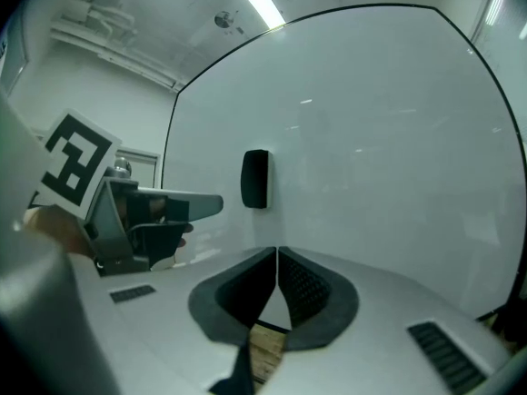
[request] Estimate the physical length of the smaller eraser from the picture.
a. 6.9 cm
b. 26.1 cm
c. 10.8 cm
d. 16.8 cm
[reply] c. 10.8 cm
